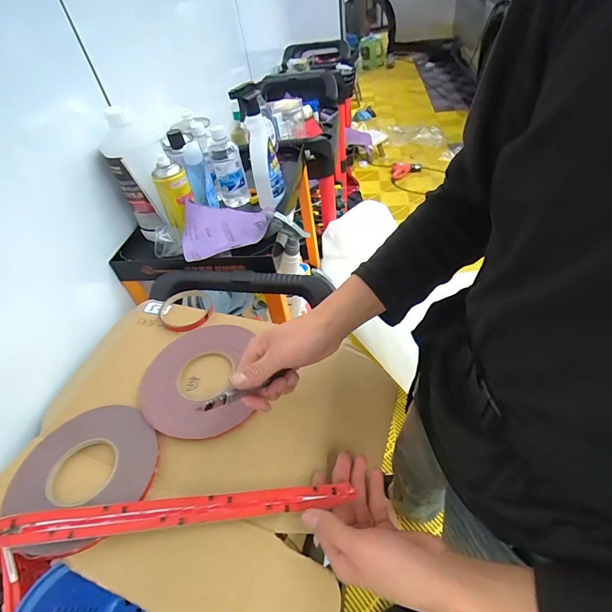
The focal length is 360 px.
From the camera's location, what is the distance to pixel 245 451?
42.7 centimetres

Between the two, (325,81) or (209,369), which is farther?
(325,81)

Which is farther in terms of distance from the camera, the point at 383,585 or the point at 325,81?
the point at 325,81

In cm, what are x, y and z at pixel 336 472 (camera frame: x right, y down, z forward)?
(3.1, 17.5, 38.1)

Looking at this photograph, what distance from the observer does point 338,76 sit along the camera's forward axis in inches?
62.83

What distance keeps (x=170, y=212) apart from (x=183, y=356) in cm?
34.7

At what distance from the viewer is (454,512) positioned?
0.463 metres

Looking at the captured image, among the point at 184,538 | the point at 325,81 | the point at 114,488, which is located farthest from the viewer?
the point at 325,81

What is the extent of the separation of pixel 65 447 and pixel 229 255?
1.338 ft

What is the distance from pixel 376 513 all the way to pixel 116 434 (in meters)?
0.322

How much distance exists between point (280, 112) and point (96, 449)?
114.3 centimetres

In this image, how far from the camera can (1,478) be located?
0.436m

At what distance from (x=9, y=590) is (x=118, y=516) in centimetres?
12.3

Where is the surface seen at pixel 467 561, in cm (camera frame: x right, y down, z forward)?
(13.4, 21.2, 30.2)

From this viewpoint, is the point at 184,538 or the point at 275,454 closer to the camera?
the point at 184,538

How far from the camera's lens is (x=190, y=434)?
441 mm

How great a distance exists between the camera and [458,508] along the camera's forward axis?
17.36 inches

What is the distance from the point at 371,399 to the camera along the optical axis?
1.562 ft

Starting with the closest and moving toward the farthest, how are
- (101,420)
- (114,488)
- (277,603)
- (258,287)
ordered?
(277,603), (114,488), (101,420), (258,287)

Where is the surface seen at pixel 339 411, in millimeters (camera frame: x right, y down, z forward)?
(42, 132, 455)

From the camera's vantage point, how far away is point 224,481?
41.1cm

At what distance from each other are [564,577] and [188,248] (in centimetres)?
69.5

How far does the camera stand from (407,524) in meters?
1.200
